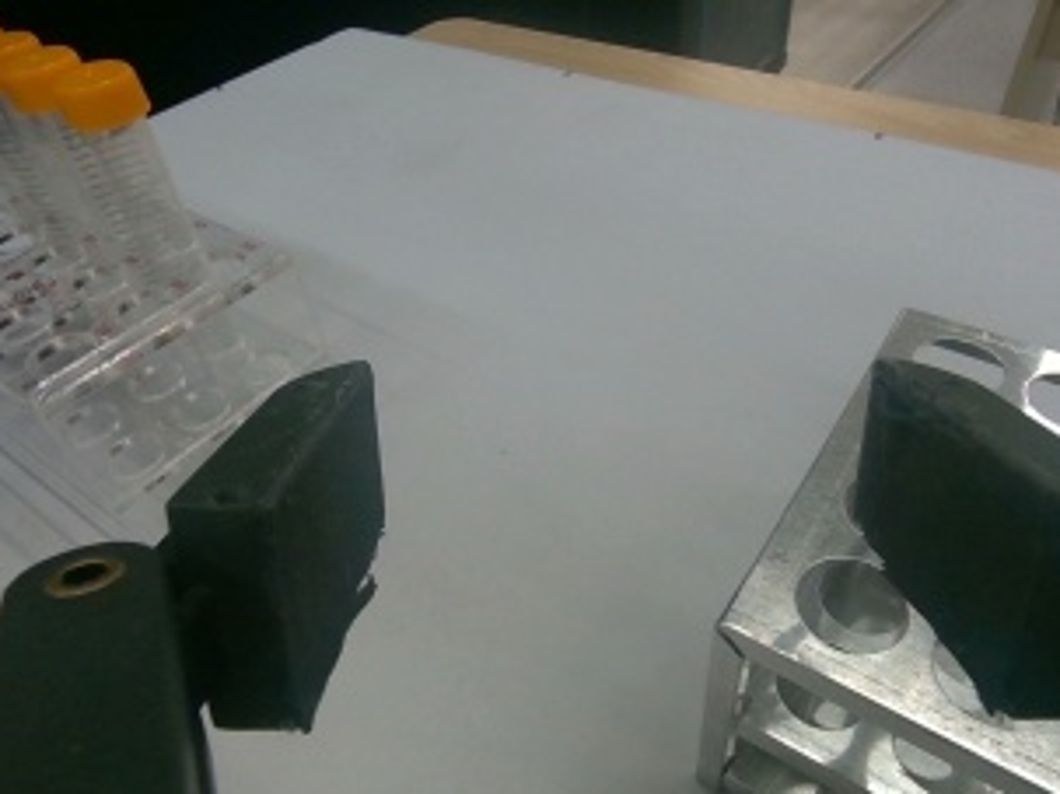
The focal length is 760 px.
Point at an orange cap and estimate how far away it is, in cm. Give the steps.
Location: (99, 92)
Edges: (64, 115), (139, 78)
Apparent size = sqrt((139 - 64)^2 + (115 - 78)^2) = 84 px
True size ≈ 2.1 cm
Depth = focal length * true size / apparent size = 760 * 2.1 / 84 = 19.0 cm
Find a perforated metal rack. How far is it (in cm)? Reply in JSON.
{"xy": [851, 739], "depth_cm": 15.0}
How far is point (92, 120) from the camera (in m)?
0.196
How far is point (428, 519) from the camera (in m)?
0.241
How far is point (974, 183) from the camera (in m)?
0.362
